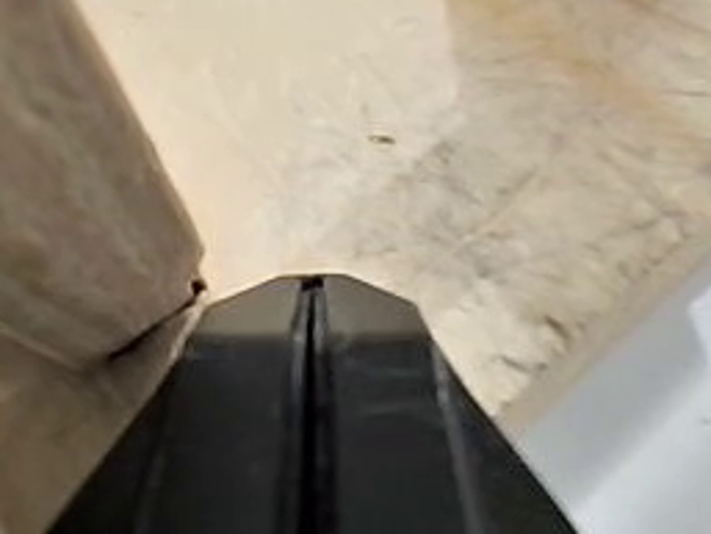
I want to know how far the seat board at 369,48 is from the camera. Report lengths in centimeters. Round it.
13 centimeters

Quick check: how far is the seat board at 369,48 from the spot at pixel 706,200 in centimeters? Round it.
5 centimeters

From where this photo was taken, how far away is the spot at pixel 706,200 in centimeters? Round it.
11 centimeters

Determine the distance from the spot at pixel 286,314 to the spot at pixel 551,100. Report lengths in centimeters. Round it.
6 centimeters

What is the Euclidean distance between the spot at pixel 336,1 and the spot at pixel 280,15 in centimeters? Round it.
1 centimeter

